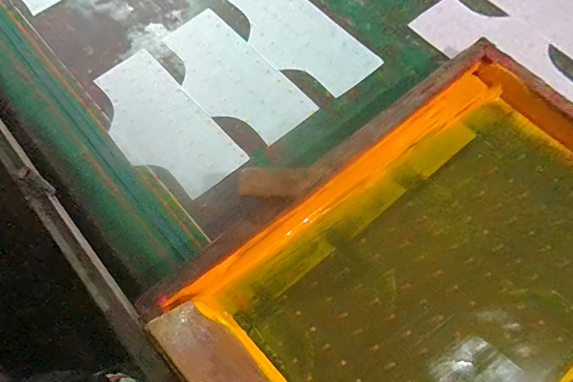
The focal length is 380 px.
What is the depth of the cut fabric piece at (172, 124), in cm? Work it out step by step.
Edge pixels: (106, 72), (214, 185)
Real span ≈ 26.9 cm
Span in pixels = √((214 − 106)² + (185 − 72)²) = 156 px
Depth = focal length × real span ÷ span in pixels = 380 × 26.9 ÷ 156 = 65.5 cm
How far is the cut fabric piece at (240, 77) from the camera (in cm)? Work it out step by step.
Edge pixels: (173, 31), (287, 133)
Real span ≈ 27.2 cm
Span in pixels = √((287 − 173)² + (133 − 31)²) = 153 px
Depth = focal length × real span ÷ span in pixels = 380 × 27.2 ÷ 153 = 67.6 cm
